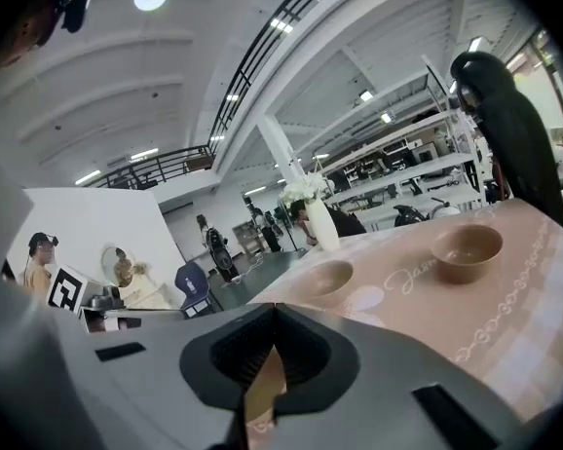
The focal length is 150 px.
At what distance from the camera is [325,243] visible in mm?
490

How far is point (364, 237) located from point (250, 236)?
17.329ft

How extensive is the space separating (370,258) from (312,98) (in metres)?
3.232

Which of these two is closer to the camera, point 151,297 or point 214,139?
point 151,297

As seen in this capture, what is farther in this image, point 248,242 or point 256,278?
point 248,242

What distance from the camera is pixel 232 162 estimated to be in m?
3.152

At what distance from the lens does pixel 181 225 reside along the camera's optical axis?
4.163 metres

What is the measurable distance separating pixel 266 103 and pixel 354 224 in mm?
2055

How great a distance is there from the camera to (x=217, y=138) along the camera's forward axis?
12.428ft

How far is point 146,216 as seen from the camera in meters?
1.673

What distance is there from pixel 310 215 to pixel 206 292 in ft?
5.757

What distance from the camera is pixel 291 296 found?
13.11 inches

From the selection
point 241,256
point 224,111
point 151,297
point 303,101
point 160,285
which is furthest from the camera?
point 241,256

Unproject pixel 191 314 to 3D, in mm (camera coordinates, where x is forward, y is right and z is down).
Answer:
(1667, -1266, 1251)

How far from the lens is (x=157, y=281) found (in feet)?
5.283

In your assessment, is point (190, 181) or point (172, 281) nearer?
point (172, 281)

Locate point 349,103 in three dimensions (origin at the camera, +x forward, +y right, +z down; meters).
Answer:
(2.755, 1.598, -2.855)

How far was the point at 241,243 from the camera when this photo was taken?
530.0 centimetres

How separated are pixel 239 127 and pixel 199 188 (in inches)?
82.89

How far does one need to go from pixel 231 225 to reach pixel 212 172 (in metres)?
2.008

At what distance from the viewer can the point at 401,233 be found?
0.353 m

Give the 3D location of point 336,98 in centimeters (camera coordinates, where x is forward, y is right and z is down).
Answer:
(248.8, 117.1, -266.7)

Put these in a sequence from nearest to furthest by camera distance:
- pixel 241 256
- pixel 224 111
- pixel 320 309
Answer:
pixel 320 309 → pixel 224 111 → pixel 241 256
